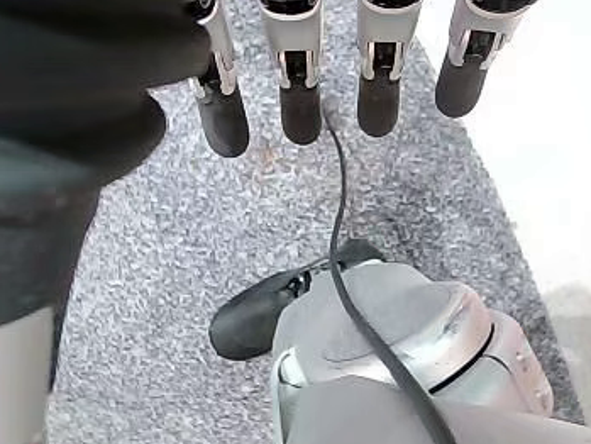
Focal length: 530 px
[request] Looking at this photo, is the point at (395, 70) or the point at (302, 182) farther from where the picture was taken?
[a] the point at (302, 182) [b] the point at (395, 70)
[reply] a
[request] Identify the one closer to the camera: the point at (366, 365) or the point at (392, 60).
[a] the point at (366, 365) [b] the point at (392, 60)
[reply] b
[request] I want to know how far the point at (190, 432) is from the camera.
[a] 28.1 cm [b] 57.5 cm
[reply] b
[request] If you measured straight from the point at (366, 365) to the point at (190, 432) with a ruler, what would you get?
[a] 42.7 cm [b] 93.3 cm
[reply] a
